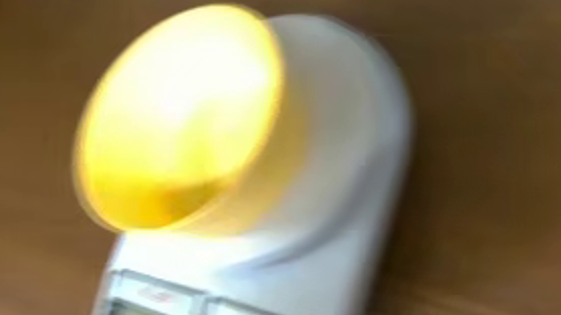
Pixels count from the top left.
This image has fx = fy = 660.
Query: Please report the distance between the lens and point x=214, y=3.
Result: 46.5 cm
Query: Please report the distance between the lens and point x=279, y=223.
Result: 31.3 cm
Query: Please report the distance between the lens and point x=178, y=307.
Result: 34.3 cm
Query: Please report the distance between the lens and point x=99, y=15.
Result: 53.0 cm
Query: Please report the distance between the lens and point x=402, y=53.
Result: 36.8 cm
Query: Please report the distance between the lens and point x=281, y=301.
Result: 31.2 cm
